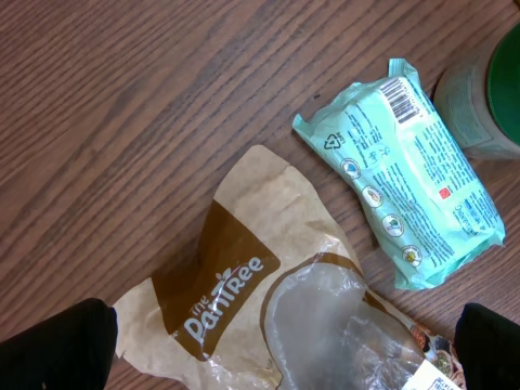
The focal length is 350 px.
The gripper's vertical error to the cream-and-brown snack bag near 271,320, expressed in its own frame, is 9 cm down.
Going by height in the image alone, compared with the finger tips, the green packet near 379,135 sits higher.
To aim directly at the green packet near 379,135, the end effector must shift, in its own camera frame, up.
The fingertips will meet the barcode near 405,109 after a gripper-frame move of 7 cm right, 3 cm up and 13 cm forward.
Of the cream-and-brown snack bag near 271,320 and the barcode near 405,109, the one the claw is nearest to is the cream-and-brown snack bag.
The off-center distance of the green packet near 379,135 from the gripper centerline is 6 cm right.
